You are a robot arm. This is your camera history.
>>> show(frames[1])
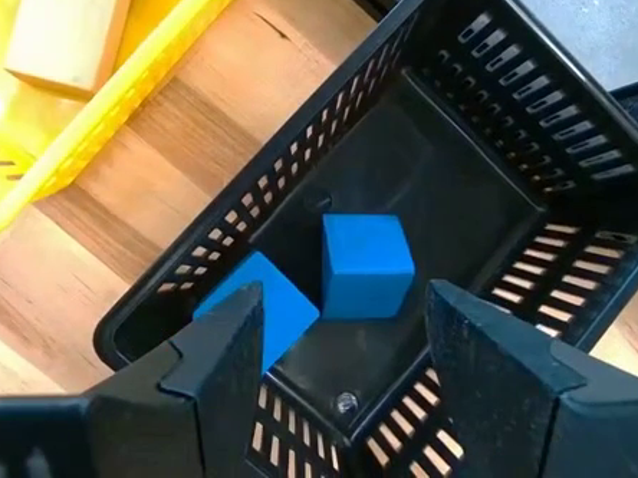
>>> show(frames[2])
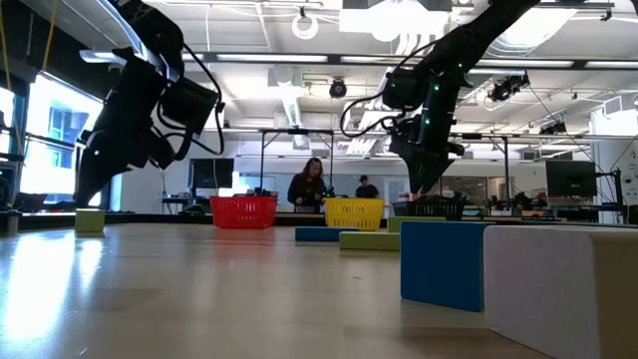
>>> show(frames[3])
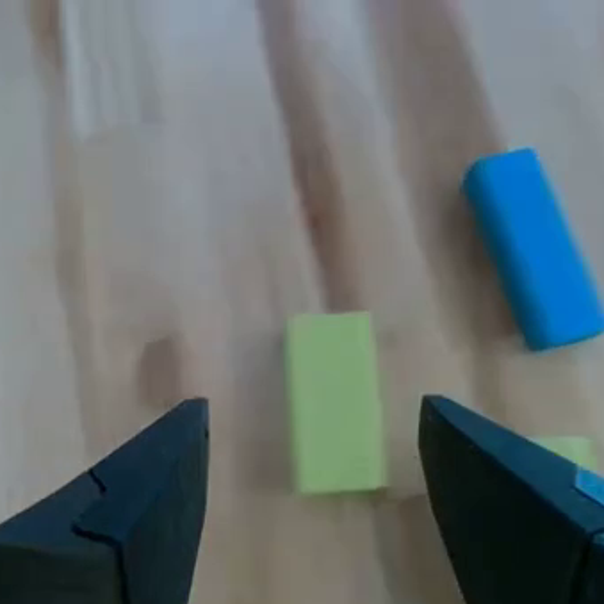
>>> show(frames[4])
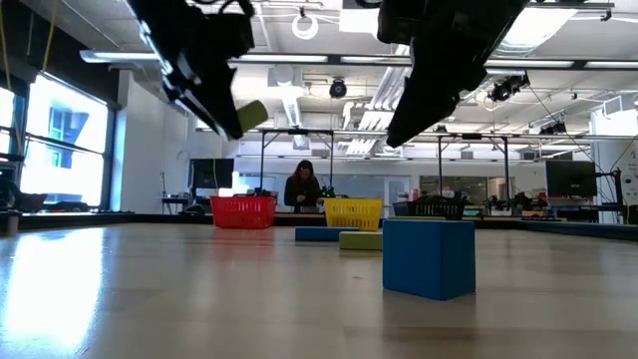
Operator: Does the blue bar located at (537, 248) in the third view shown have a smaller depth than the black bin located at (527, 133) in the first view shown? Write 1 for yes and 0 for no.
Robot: 0
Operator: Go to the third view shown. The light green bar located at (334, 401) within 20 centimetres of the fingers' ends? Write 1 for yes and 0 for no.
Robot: 1
